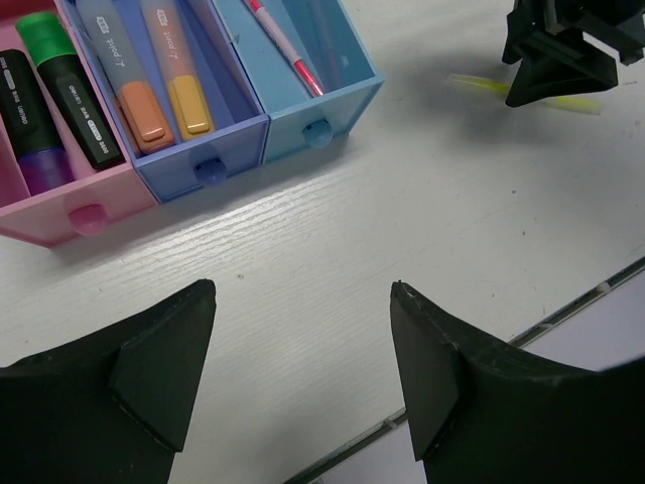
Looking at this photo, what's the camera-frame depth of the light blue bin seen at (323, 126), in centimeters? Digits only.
25.1
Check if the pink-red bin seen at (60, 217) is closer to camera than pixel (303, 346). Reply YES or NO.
YES
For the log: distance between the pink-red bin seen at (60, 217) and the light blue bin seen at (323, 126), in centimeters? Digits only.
15.9
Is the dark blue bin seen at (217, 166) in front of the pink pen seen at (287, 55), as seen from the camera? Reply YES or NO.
YES
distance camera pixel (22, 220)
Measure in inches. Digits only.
7.6
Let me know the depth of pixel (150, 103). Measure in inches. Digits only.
10.1
